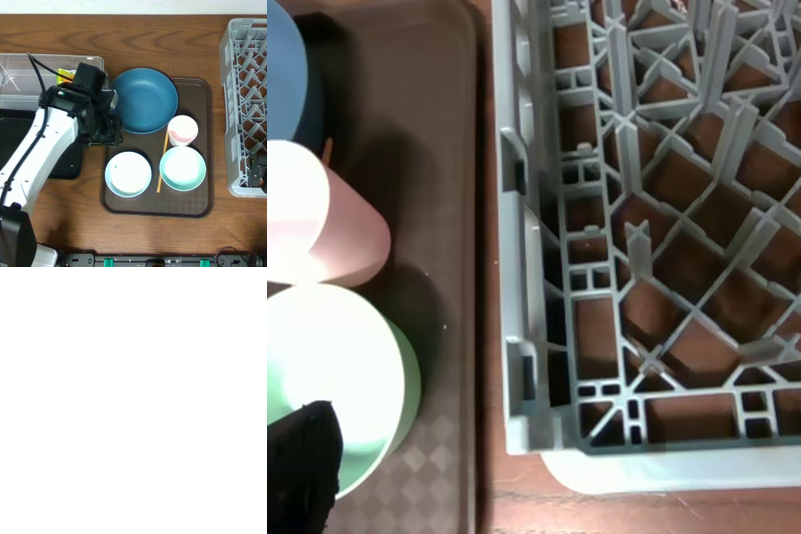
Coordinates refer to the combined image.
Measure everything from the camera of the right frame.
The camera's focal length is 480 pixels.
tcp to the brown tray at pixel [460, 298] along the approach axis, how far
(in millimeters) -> 199 millimeters along the approach axis.
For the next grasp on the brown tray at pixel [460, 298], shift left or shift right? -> Looks like left.
